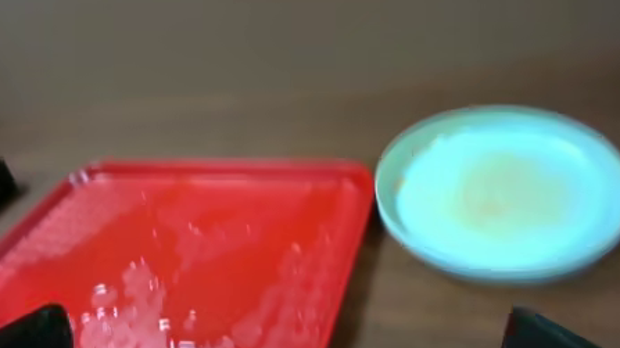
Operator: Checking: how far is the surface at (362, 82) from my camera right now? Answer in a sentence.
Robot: The surface at (362, 82) sits 0.615 metres from the camera.
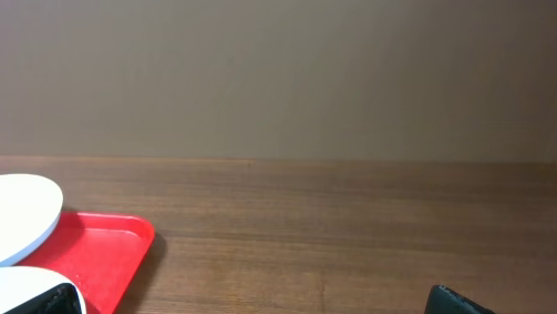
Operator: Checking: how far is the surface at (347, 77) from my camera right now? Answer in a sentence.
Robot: The surface at (347, 77) sits 0.575 metres from the camera.
